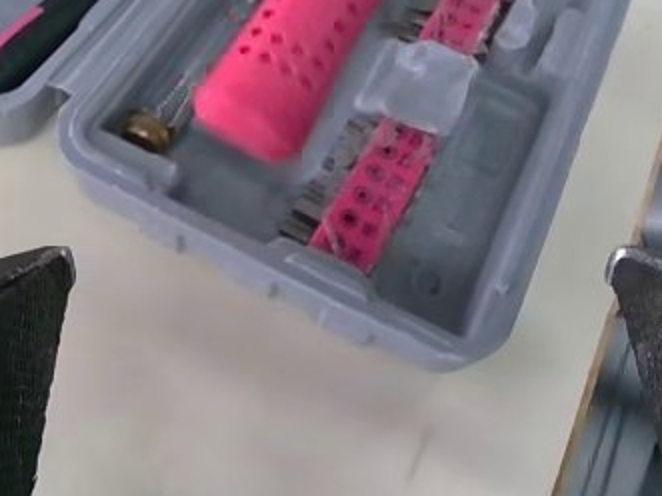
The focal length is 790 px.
Of the two, the spot at pixel (215, 437) and the spot at pixel (469, 49), which is closest to the camera?
The spot at pixel (215, 437) is closer.
I need the actual distance from the spot at pixel (139, 51) to the spot at pixel (477, 453), not the on-screen one.
Estimated: 0.132 metres.
What's the depth of the spot at pixel (477, 453) in this frame?
Maybe 0.191 metres.
Guess how far the spot at pixel (467, 349) is from the lens.
It's roughly 0.182 metres from the lens.
the depth at the spot at pixel (139, 51)?
I'd estimate 0.204 metres.
What distance separates the spot at pixel (239, 457) from the spot at pixel (469, 49)?
Looks like 0.131 metres.
please estimate depth for the spot at pixel (239, 457)
Roughly 0.178 metres from the viewpoint.
Tell me the distance from the viewpoint to the spot at pixel (239, 291).
It's 0.195 metres away.
